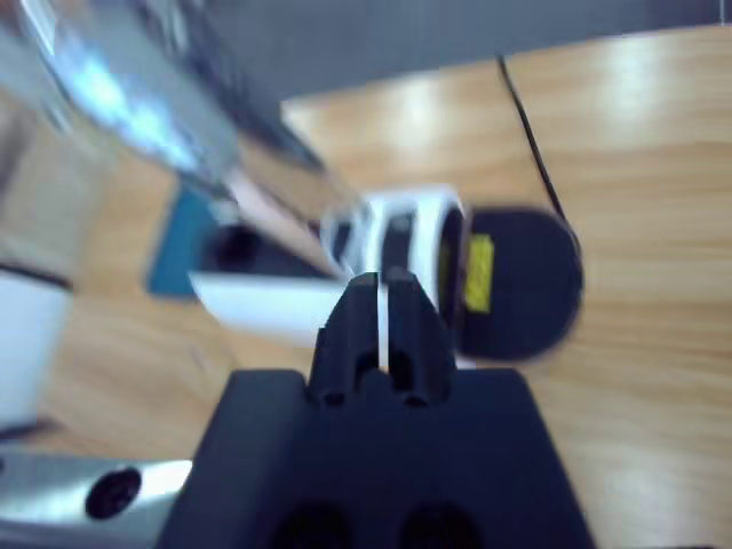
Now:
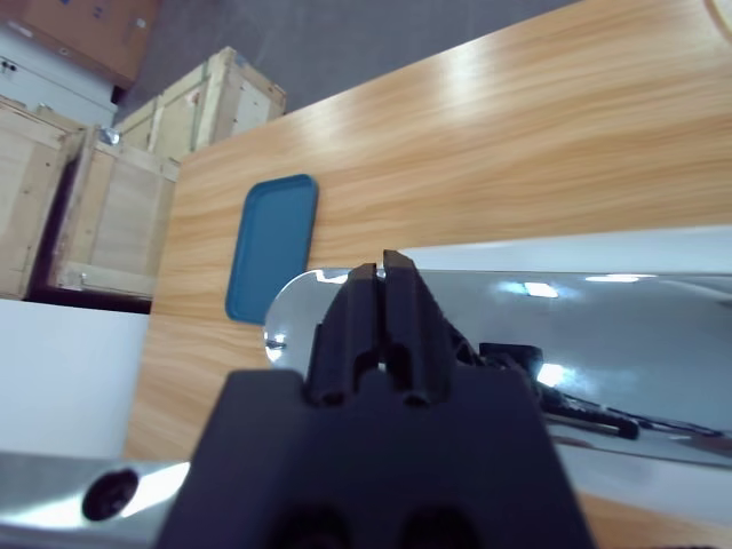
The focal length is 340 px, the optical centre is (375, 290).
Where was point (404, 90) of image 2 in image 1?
[314, 136]
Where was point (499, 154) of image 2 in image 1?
[365, 188]
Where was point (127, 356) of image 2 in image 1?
[50, 331]
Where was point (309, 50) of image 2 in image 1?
[278, 92]
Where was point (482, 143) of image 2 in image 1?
[356, 179]
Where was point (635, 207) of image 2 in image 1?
hidden
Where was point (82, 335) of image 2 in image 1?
[12, 304]
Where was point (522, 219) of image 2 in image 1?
hidden
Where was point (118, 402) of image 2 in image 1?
[34, 372]
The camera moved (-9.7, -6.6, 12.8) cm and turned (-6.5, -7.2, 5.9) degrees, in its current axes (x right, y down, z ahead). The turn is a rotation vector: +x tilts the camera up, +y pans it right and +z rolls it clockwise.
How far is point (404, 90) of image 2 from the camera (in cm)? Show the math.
Same point in image 1: (314, 136)
Lens distortion: small
Without the rotation = (314, 136) rotated by (6.5, 7.2, -5.9) degrees = (337, 96)
Parallax in x = 337 - 404 = -67 px
Pixels from centre = 337 - 375 = -38 px
Depth = (focal length × move right - pixels from centre × move ahead) / parallax = (340 × (-9.7) - (-38) × 12.8) / (-67) = (-3298 - (-486.4)) / (-67) = -2811.6 / (-67) = 42.0 cm
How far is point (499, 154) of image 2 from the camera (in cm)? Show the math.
Same point in image 1: (365, 188)
Lens distortion: small
Without the rotation = (365, 188) rotated by (6.5, 7.2, -5.9) degrees = (395, 143)
Parallax in x = 395 - 499 = -104 px
Pixels from centre = 395 - 375 = 20 px
Depth = (focal length × move right - pixels from centre × move ahead) / parallax = (340 × (-9.7) - 20 × 12.8) / (-104) = (-3298 - 256) / (-104) = -3554 / (-104) = 34.2 cm
